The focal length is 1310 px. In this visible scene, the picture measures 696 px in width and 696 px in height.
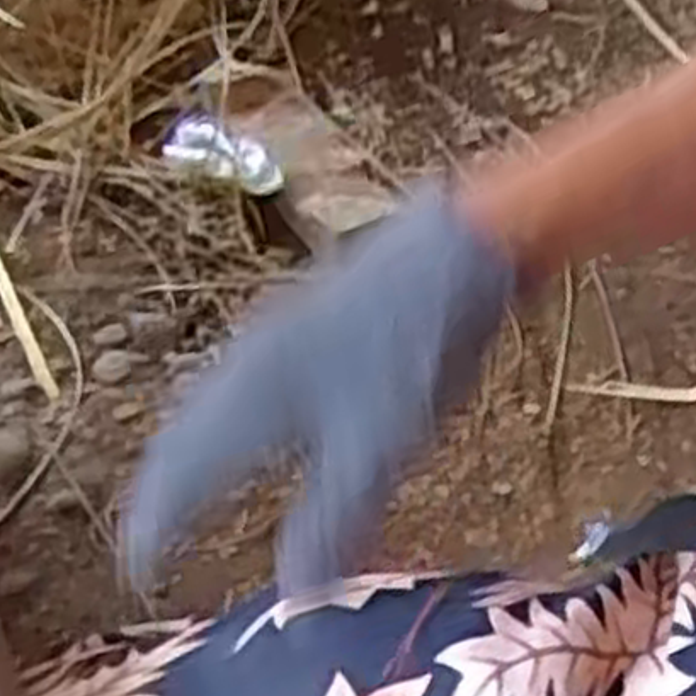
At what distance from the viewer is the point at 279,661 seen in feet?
1.797

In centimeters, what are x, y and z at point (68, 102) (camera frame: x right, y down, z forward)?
(-27.5, -24.3, 130.1)

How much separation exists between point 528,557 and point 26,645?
348mm

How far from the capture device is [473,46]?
58.14 inches

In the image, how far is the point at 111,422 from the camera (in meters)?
1.040

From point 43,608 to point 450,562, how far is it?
279 millimetres

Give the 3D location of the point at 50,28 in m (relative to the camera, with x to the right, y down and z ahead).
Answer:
(-0.309, -0.333, 1.362)

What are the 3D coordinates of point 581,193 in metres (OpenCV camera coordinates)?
(0.082, -0.054, 0.453)

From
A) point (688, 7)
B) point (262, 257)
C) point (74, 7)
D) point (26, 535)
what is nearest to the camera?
point (26, 535)

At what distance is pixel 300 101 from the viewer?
4.393 ft

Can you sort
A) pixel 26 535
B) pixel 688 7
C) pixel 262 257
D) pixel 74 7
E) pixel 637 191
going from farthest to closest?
pixel 688 7 → pixel 74 7 → pixel 262 257 → pixel 26 535 → pixel 637 191

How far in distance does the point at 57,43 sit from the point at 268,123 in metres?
0.265

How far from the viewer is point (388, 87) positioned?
1.418m

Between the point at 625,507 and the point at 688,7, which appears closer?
the point at 625,507

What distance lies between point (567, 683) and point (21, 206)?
0.884 meters

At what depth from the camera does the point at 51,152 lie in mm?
1272

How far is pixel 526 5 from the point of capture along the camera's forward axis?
1523 mm

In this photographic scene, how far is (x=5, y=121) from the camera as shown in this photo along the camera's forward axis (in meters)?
1.299

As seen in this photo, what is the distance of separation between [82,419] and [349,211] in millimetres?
295

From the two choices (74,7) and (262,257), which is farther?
(74,7)

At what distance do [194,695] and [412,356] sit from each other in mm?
200

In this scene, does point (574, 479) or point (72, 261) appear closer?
point (574, 479)

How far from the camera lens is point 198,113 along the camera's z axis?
1.298 metres
